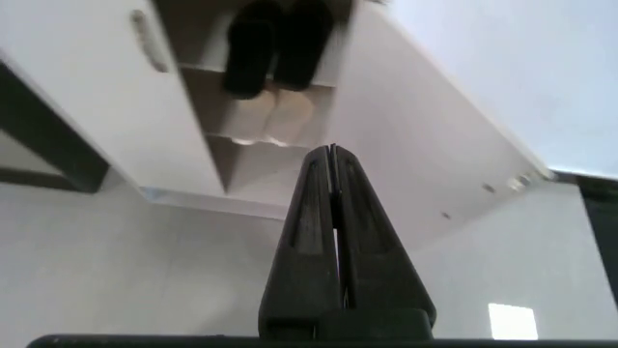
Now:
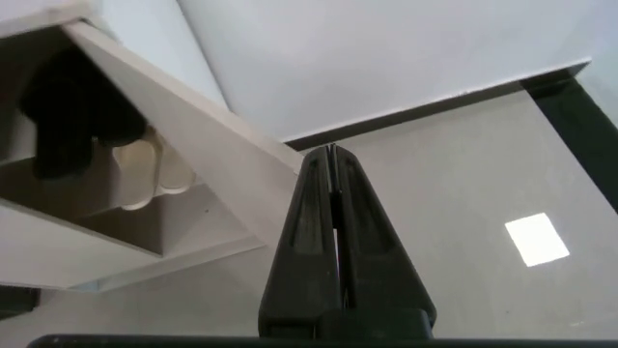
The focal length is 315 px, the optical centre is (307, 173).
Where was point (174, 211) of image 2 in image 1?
[249, 158]
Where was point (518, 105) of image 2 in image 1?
[565, 197]
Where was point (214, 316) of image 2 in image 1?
[243, 262]
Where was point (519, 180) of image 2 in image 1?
[543, 259]
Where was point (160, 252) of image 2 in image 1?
[226, 190]
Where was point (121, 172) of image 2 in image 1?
[238, 110]
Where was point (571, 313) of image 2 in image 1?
out of view
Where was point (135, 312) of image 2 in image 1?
[177, 231]
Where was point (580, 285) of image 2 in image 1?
out of view
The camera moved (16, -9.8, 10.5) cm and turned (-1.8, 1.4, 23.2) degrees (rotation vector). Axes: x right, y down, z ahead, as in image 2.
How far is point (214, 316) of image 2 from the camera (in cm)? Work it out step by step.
Same point in image 1: (243, 262)
Lens distortion: small
Corrected for the turn = (243, 262) rotated by (1.8, -1.4, -23.2) degrees = (274, 271)
Shift in x = 274 - 214 = 60 px
Pixels from centre = 274 - 307 = -33 px
Depth = (focal length * move right - pixels from centre * move ahead) / shift = (315 * 16 - (-33) * 10.5) / 60 = (5040 - (-346.5)) / 60 = 5386.5 / 60 = 89.8 cm
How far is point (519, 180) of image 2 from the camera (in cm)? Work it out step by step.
Same point in image 1: (543, 259)
Lens distortion: small
Corrected for the turn = (543, 259) rotated by (1.8, -1.4, -23.2) degrees = (543, 151)
Shift in y = 151 - 180 = -29 px
Pixels from centre = 151 - 173 = -22 px
Depth = (focal length * move down - pixels from centre * move ahead) / shift = (315 * (-9.8) - (-22) * 10.5) / (-29) = (-3087 - (-231)) / (-29) = -2856 / (-29) = 98.5 cm
